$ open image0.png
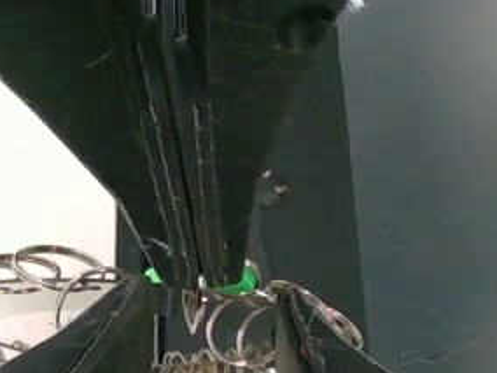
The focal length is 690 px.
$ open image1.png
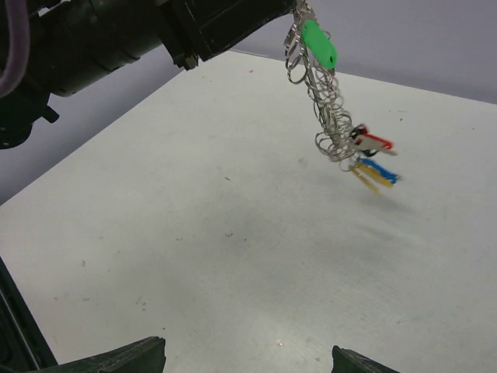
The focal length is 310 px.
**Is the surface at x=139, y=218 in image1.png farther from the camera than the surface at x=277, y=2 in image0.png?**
yes

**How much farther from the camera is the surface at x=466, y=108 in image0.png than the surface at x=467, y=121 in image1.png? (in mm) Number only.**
110

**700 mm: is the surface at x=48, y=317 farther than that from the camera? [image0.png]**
no

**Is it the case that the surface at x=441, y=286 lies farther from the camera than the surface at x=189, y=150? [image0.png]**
yes

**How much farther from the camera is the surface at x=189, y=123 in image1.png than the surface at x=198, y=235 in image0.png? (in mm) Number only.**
459

